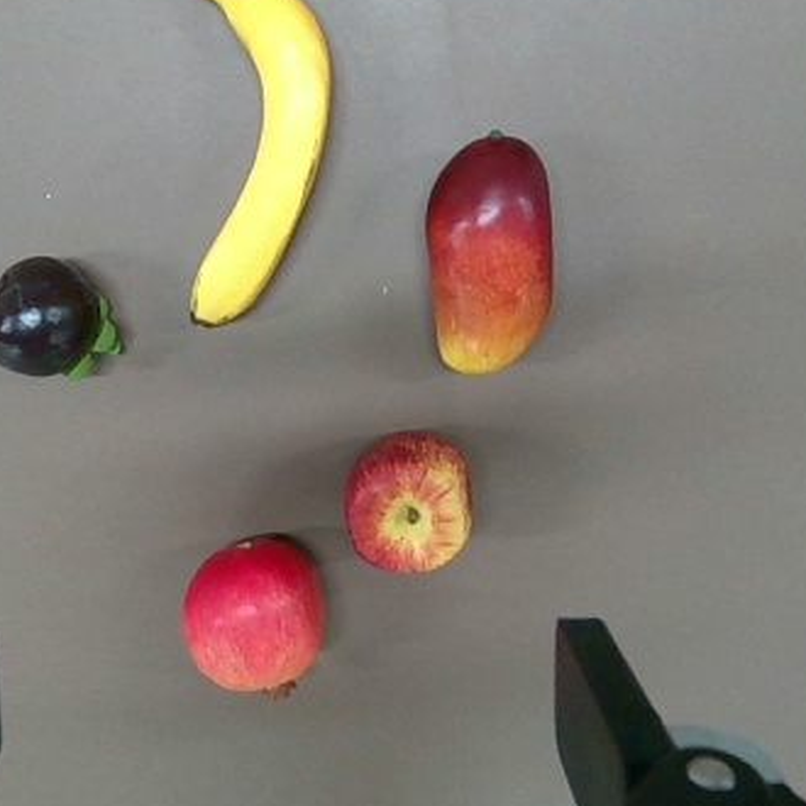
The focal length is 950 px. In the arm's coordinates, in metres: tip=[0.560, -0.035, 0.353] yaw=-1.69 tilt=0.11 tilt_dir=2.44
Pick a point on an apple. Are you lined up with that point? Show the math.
Apple: pixel (409, 501)
Going straight down, the gripper lands at: (364, 281)
Offset right in the image ≈ 0.023 m
Offset up in the image ≈ -0.101 m
Image right, in the arm's axes = (cos(yaw), sin(yaw)) = (cos(-1.69), sin(-1.69)) = (-0.119, -0.993)
Image up, in the arm's axes = (-sin(yaw), cos(yaw)) = (0.993, -0.119)
Move = offset right × image right + offset up × image up = 0.023 × (-0.119, -0.993) + (-0.101) × (0.993, -0.119) = (-0.103, -0.011) m
New position = tip + move = (0.560, -0.035) + (-0.103, -0.011) = (0.457, -0.046) m
Distance to move = √((-0.103)² + (-0.011)²) = 0.104 m
Lined up (within 0.02 m)? 0.104 ≥ 0.02, so no
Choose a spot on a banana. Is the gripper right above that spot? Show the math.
Banana: pixel (269, 145)
Going straight down, the gripper lands at: (364, 281)
Offset right in the image ≈ -0.045 m
Offset up in the image ≈ 0.075 m
Image right, in the arm's axes = (cos(yaw), sin(yaw)) = (cos(-1.69), sin(-1.69)) = (-0.119, -0.993)
Image up, in the arm's axes = (-sin(yaw), cos(yaw)) = (0.993, -0.119)
Move = offset right × image right + offset up × image up = -0.045 × (-0.119, -0.993) + 0.075 × (0.993, -0.119) = (0.080, 0.036) m
New position = tip + move = (0.560, -0.035) + (0.080, 0.036) = (0.640, 0.001) m
Distance to move = √(0.080² + 0.036²) = 0.088 m
Lined up (within 0.02 m)? 0.088 ≥ 0.02, so no
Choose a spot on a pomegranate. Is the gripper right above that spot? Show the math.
Pomegranate: pixel (255, 616)
Going straight down, the gripper lands at: (364, 281)
Offset right in the image ≈ -0.057 m
Offset up in the image ≈ -0.165 m
Image right, in the arm's axes = (cos(yaw), sin(yaw)) = (cos(-1.69), sin(-1.69)) = (-0.119, -0.993)
Image up, in the arm's axes = (-sin(yaw), cos(yaw)) = (0.993, -0.119)
Move = offset right × image right + offset up × image up = -0.057 × (-0.119, -0.993) + (-0.165) × (0.993, -0.119) = (-0.157, 0.076) m
New position = tip + move = (0.560, -0.035) + (-0.157, 0.076) = (0.403, 0.041) m
Distance to move = √((-0.157)² + 0.076²) = 0.174 m
Lined up (within 0.02 m)? 0.174 ≥ 0.02, so no
